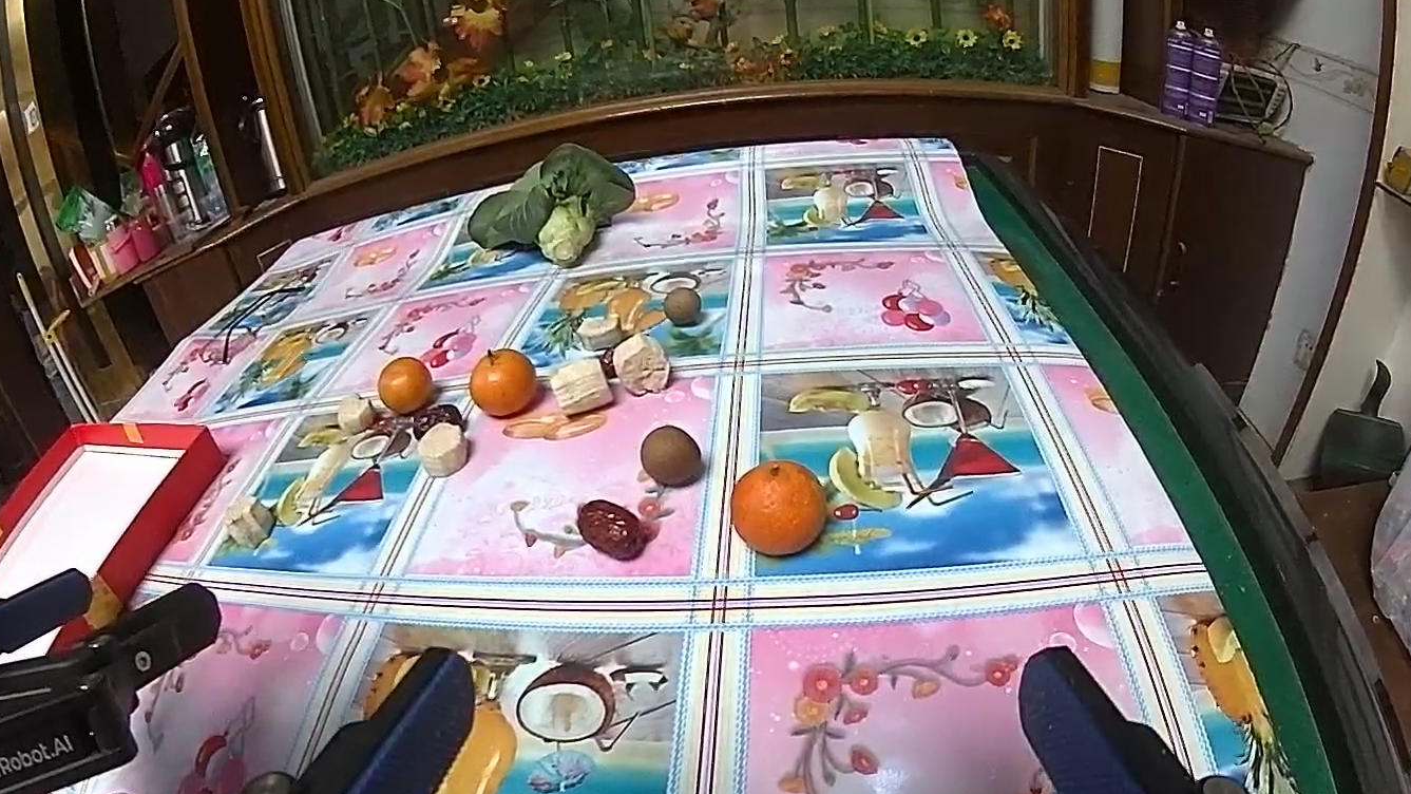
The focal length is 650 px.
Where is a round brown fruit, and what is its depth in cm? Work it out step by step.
Pixel: (670, 456)
Edge pixels: (672, 424), (672, 489)
Size in pixels = 489 - 424 = 65 px
Real size ≈ 2.6 cm
Distance = focal length * real size / size in pixels = 650 * 2.6 / 65 = 26.0 cm
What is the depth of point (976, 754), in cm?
16.7
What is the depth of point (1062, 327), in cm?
33.9
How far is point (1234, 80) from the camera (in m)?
0.875
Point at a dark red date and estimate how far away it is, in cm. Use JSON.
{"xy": [612, 530], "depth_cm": 23.3}
